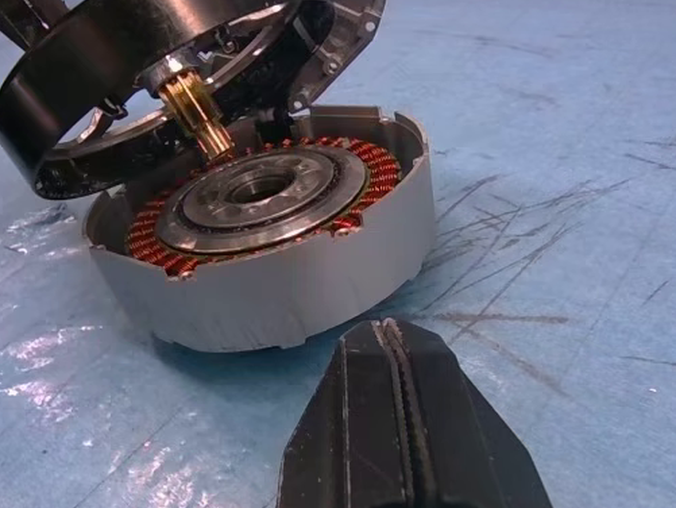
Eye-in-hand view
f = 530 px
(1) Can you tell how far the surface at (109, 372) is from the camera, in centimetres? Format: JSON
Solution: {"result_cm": 14.5}
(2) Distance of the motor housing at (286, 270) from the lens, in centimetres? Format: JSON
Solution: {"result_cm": 10.9}
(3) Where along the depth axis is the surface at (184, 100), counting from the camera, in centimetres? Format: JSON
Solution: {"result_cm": 11.9}
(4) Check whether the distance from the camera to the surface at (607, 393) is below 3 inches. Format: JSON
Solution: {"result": false}
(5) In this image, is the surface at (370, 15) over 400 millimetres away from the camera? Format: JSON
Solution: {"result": false}
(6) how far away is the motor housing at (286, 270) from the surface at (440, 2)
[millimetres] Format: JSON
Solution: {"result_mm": 278}
